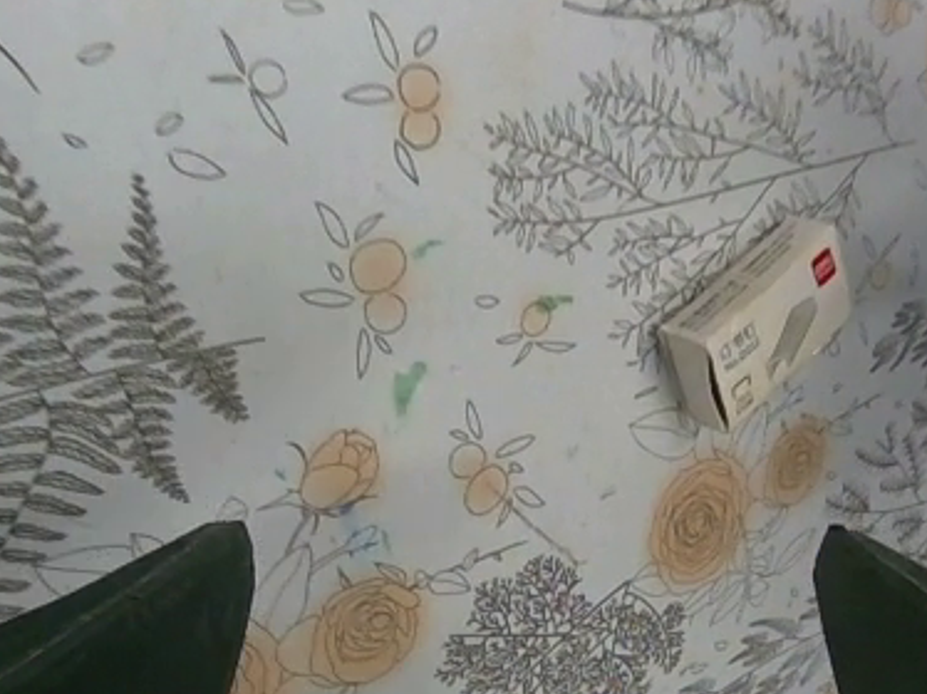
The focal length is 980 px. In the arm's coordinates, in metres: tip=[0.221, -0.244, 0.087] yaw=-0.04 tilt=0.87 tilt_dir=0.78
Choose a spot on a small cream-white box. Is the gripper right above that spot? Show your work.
Small cream-white box: at (774, 311)
Spot straight below the gripper: (325, 443)
Offset right in the image ~ 0.114 m
Offset up in the image ~ 0.019 m
Image right, in the arm's axes = (cos(yaw), sin(yaw)) = (cos(-0.04), sin(-0.04)) = (0.999, -0.040)
Image up, in the arm's axes = (-sin(yaw), cos(yaw)) = (0.040, 0.999)
Move = offset right * image right + offset up * image up = 0.114 * (0.999, -0.040) + 0.019 * (0.040, 0.999) = (0.115, 0.014) m
Goal = tip + move = (0.221, -0.244) + (0.115, 0.014) = (0.336, -0.230) m
Length of the move = sqrt(0.115**2 + 0.014**2) = 0.116 m
Lined up (within 0.02 m)? 0.116 >= 0.02, so no
